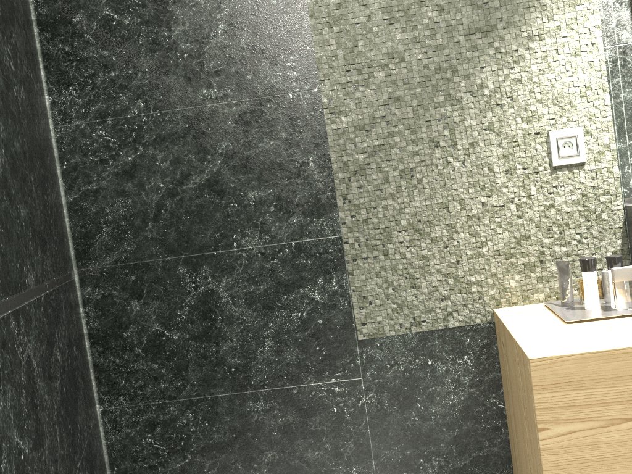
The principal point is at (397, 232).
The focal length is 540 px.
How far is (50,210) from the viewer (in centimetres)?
178

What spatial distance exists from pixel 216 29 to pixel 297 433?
5.10 feet

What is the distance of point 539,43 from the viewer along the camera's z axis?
6.43 feet

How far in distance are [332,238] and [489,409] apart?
879 mm

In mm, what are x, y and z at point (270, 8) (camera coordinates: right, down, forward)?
(-467, -829, 1989)

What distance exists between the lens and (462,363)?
204 centimetres

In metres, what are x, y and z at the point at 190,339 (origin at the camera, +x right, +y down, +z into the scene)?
(-0.79, 0.41, 2.07)

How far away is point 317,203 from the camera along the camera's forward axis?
6.64 feet

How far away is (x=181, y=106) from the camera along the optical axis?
6.63 feet

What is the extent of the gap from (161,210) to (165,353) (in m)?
0.55

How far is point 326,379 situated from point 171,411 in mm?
617

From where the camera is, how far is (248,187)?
6.66 feet

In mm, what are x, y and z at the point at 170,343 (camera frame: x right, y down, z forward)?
(-871, 425, 2074)

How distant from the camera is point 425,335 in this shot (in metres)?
2.04

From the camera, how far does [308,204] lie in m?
2.03

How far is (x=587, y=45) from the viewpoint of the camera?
1955 mm

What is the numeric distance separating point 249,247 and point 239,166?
31 centimetres

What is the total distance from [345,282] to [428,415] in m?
0.60
